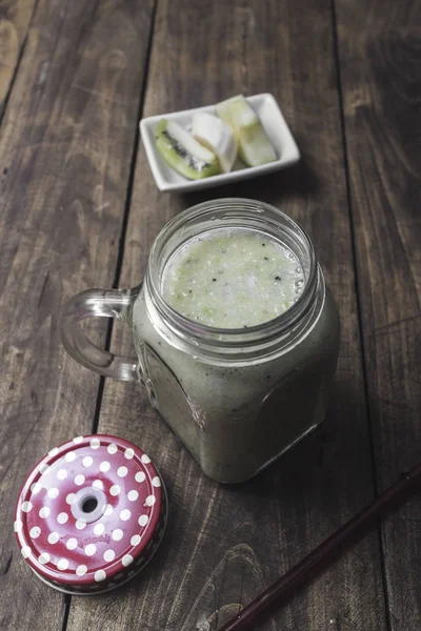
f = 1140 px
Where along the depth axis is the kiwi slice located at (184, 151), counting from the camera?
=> I'd say 676 millimetres.
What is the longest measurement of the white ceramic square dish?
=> Looks like 87 millimetres.
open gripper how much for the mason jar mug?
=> Looks like 103 millimetres.
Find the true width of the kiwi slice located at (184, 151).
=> 21 millimetres, roughly.
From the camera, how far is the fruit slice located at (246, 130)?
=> It's about 674 millimetres away.
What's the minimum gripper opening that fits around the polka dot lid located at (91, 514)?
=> Approximately 69 millimetres.
